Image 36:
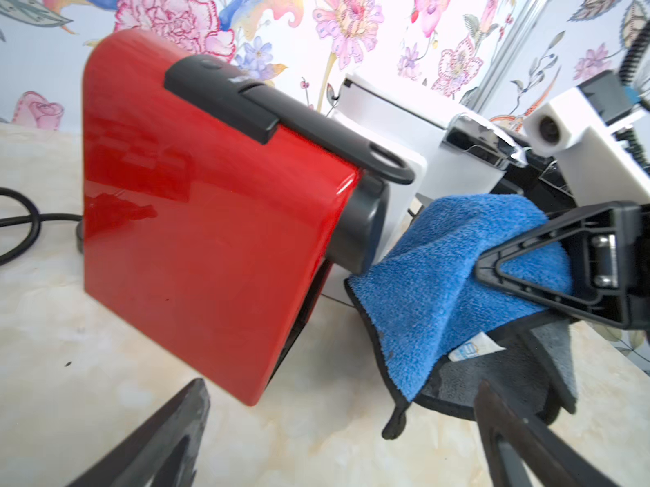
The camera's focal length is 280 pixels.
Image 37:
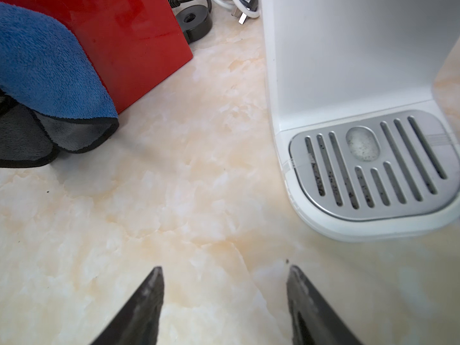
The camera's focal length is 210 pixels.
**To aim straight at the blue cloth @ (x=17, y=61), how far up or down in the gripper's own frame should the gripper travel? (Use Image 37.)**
0.076 m up.

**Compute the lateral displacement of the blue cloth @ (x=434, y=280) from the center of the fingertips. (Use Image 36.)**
0.054 m to the right.

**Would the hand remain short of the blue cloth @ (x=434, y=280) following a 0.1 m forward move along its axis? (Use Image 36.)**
No.

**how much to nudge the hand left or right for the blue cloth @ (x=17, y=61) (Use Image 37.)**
0.164 m to the left.

